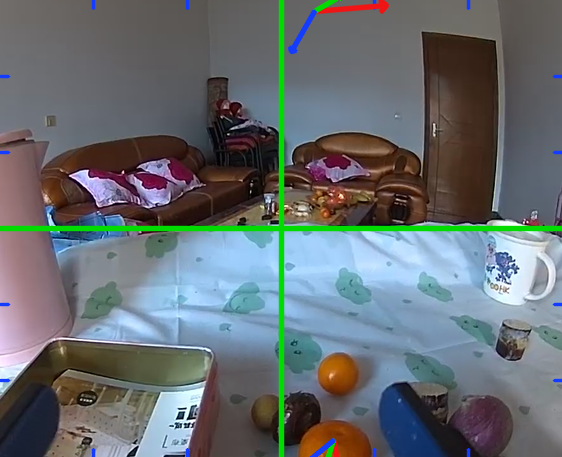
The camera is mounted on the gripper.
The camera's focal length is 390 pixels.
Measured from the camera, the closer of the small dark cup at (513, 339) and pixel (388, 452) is pixel (388, 452).
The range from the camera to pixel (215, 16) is 4.46 metres.
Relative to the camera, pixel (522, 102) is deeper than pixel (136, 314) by 2.77 metres.
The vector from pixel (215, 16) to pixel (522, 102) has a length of 3.72 metres.
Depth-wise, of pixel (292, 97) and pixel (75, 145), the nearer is pixel (75, 145).
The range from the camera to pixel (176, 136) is 3.72 metres.
